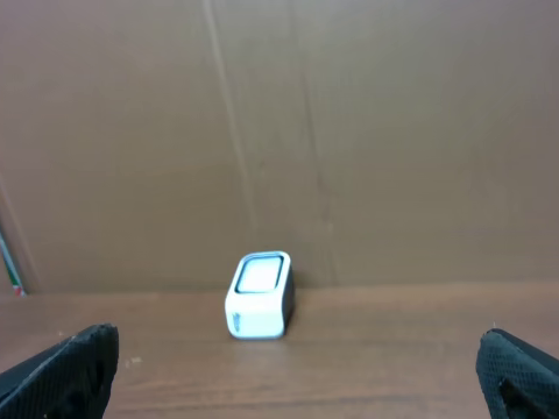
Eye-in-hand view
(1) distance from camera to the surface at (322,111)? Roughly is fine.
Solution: The surface at (322,111) sits about 0.60m away.
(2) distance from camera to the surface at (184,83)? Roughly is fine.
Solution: The surface at (184,83) sits about 0.67m away.
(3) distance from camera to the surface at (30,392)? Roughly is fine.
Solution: The surface at (30,392) sits about 0.07m away.
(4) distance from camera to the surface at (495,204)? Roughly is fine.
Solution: The surface at (495,204) sits about 0.55m away.
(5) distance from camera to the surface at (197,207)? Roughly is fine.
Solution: The surface at (197,207) sits about 0.74m away.
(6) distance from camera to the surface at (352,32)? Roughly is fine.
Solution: The surface at (352,32) sits about 0.54m away.
